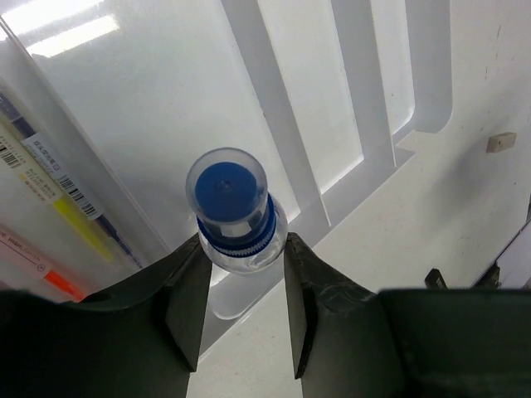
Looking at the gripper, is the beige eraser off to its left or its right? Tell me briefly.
I'd say right.

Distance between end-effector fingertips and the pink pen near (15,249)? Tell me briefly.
Close to 11.4 cm.

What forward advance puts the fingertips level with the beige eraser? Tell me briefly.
25.8 cm forward.

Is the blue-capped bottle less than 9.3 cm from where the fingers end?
Yes

